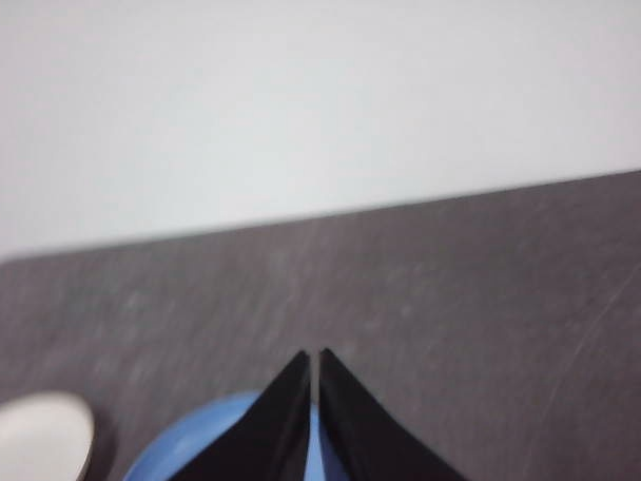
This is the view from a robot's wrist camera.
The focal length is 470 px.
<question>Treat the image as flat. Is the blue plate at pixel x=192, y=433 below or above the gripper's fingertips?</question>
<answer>The blue plate at pixel x=192, y=433 appears below the gripper's fingertips in the image.</answer>
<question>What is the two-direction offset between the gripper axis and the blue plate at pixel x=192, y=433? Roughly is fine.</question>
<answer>Move 112 mm left and 248 mm down.</answer>
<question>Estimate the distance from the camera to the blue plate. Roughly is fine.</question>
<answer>Roughly 447 mm from the viewpoint.</answer>
